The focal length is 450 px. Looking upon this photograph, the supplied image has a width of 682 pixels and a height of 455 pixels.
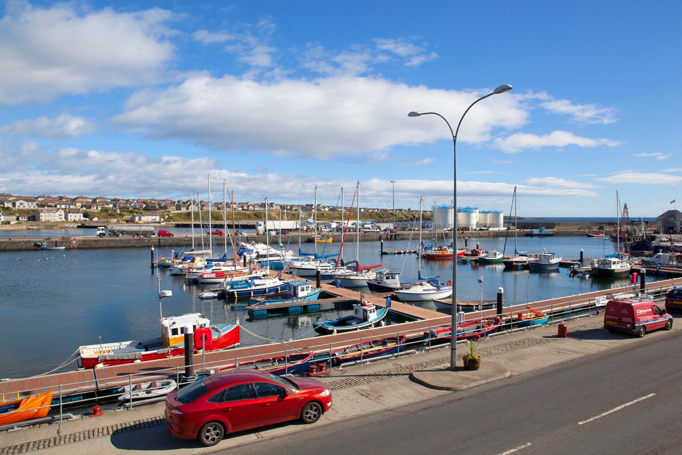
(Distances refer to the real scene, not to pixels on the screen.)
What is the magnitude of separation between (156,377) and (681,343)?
72.2ft

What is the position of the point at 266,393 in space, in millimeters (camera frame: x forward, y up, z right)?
(10828, -4005, -1787)

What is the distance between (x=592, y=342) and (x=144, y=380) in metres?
19.3

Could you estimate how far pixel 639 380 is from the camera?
570 inches

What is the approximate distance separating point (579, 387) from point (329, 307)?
2974 centimetres

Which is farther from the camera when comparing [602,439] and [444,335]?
[444,335]

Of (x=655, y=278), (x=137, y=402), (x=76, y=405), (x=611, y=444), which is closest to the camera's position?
(x=611, y=444)

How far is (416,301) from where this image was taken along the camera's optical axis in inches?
1657

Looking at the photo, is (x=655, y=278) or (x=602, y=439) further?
(x=655, y=278)

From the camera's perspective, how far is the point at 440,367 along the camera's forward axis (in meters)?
16.6

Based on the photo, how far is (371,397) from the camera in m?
13.5

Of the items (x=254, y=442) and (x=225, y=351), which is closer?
(x=254, y=442)

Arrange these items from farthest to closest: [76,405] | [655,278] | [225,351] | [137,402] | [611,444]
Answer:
[655,278] > [225,351] > [76,405] > [137,402] > [611,444]

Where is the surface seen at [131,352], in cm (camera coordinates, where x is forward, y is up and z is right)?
(2259, -630, -1056)

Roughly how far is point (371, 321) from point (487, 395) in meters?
17.1

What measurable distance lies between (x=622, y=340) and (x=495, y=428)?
13.1m

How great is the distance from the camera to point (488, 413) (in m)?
11.9

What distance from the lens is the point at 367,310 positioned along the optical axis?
3045 cm

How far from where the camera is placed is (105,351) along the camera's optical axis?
2336cm

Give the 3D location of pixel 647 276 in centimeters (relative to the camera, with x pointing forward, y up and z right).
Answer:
(6506, -703, 4430)

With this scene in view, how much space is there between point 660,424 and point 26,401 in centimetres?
1740

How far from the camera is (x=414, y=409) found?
1245 cm

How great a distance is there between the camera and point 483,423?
1125 cm
